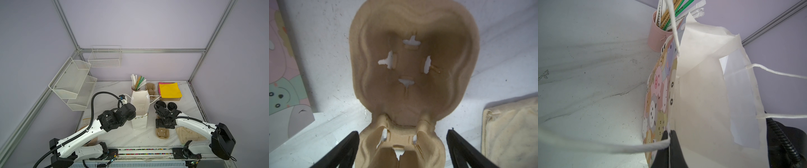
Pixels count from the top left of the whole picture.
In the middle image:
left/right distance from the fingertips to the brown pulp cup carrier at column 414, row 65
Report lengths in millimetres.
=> Estimate: 19 millimetres right.
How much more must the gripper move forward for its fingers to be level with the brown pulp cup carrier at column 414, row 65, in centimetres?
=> Estimated 5.9 centimetres.
